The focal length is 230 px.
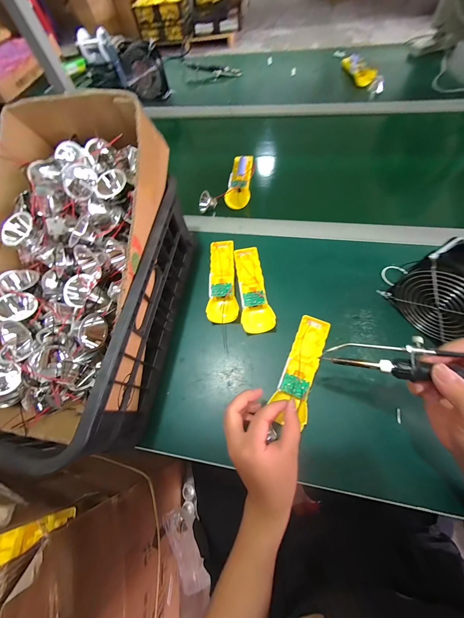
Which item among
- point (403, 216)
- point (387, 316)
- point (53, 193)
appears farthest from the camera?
point (403, 216)

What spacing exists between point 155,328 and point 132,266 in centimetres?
13.2

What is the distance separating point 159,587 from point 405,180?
1.514 meters

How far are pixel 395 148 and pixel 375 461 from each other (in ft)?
3.616

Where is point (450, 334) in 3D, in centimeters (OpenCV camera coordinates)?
(29.8, 3.5, 31.5)

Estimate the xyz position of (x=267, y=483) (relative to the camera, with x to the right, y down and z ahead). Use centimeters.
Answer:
(3.8, 18.4, 24.3)

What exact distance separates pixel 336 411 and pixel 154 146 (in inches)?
17.51

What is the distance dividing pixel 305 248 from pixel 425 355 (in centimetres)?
26.3

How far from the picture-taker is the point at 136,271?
0.289 metres

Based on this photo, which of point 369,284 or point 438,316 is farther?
point 369,284

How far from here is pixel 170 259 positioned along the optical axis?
372 millimetres

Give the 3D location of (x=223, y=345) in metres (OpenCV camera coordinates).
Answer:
(-0.013, 0.061, 0.381)

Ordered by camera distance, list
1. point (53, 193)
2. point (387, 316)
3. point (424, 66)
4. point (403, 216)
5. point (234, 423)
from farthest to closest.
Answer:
1. point (403, 216)
2. point (424, 66)
3. point (387, 316)
4. point (53, 193)
5. point (234, 423)

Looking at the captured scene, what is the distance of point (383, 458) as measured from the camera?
11.81 inches

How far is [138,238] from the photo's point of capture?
0.943 feet

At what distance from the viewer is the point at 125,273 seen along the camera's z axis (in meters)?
0.272

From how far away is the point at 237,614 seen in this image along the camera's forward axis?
0.797 ft

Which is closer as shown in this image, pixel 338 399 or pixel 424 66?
pixel 338 399

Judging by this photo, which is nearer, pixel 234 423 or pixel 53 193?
pixel 234 423

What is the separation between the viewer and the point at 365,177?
1081 millimetres

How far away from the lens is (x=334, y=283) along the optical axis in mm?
403

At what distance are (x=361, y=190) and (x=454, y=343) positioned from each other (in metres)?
1.191

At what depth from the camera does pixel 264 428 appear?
0.831 ft
